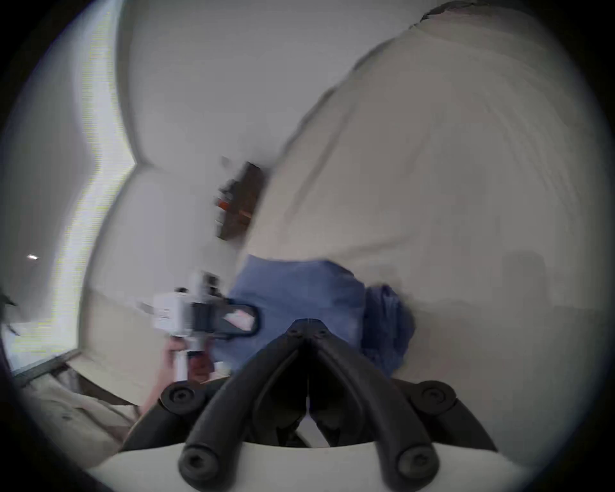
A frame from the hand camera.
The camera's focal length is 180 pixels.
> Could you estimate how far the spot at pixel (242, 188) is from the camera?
That's 1615 mm.
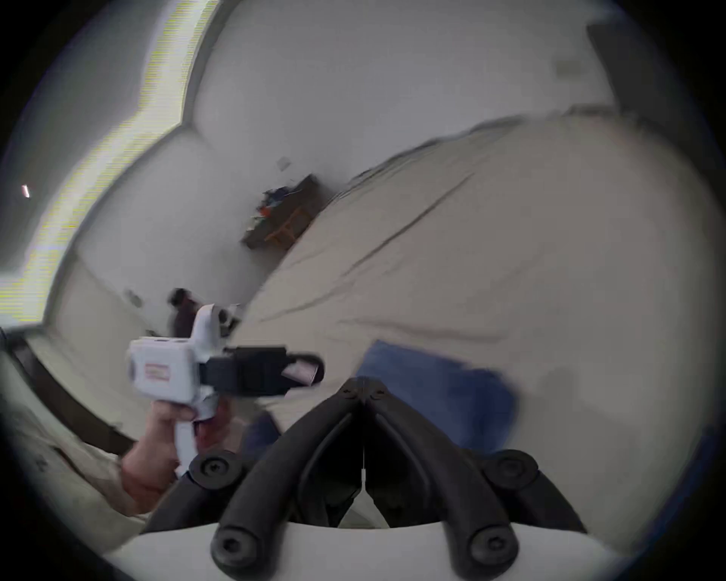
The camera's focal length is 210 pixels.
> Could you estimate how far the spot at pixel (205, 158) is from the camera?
That's 1693 mm.
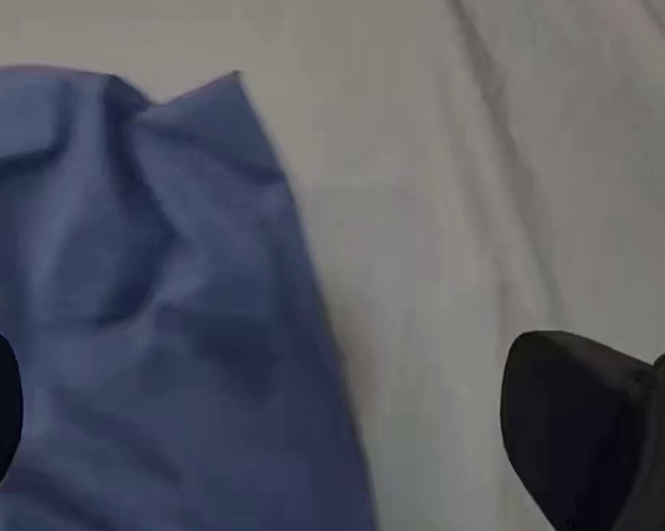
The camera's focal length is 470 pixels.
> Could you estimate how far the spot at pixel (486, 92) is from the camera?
That's 191 mm.
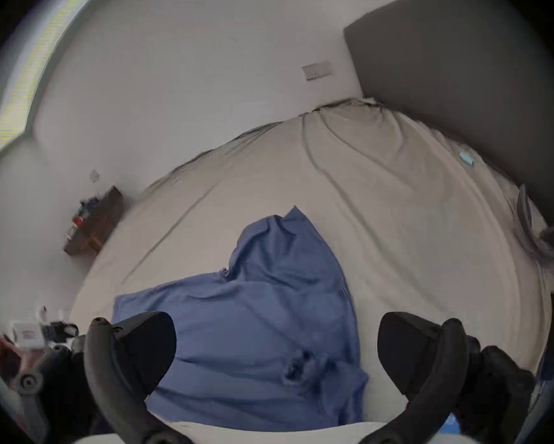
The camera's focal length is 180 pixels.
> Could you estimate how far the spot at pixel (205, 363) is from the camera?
That's 227 mm.
